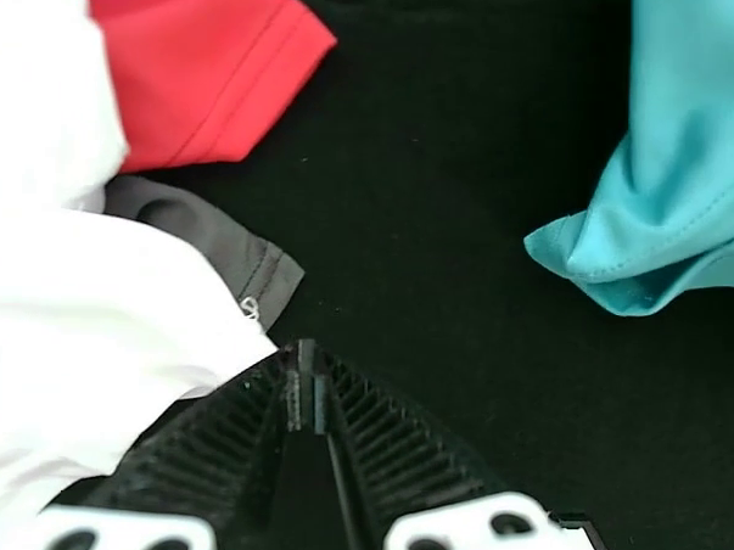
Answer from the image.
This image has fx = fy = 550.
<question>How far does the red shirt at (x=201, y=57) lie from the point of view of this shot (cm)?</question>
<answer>15.9 cm.</answer>
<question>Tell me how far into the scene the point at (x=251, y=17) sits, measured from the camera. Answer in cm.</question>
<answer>16.0 cm.</answer>
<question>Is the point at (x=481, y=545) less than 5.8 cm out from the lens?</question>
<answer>No.</answer>
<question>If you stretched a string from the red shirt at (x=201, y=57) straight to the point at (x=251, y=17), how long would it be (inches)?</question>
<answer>0.7 in.</answer>
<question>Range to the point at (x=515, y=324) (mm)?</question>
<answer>208 mm.</answer>
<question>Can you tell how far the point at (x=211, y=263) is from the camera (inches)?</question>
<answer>7.1 in.</answer>
